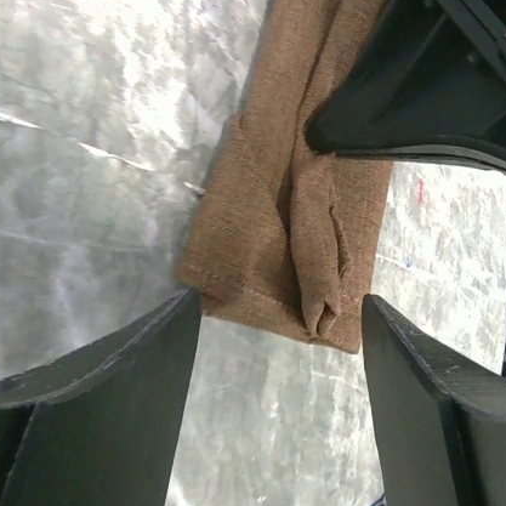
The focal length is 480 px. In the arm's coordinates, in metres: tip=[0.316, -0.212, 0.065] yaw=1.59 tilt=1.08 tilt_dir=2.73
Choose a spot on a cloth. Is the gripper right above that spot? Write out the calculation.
Cloth: pixel (279, 259)
Going straight down, the gripper lands at: (216, 298)
Gap right in the image ≈ 0.028 m
Gap up in the image ≈ 0.015 m
Image right, in the arm's axes = (cos(yaw), sin(yaw)) = (cos(1.59), sin(1.59)) = (-0.019, 1.000)
Image up, in the arm's axes = (-sin(yaw), cos(yaw)) = (-1.000, -0.019)
Move = gap right × image right + gap up × image up = 0.028 × (-0.019, 1.000) + 0.015 × (-1.000, -0.019) = (-0.016, 0.028) m
New position = tip + move = (0.316, -0.212) + (-0.016, 0.028) = (0.300, -0.184) m
Length of the move = √((-0.016)² + 0.028²) = 0.032 m
Lined up (within 0.02 m)? 0.032 ≥ 0.02, so no
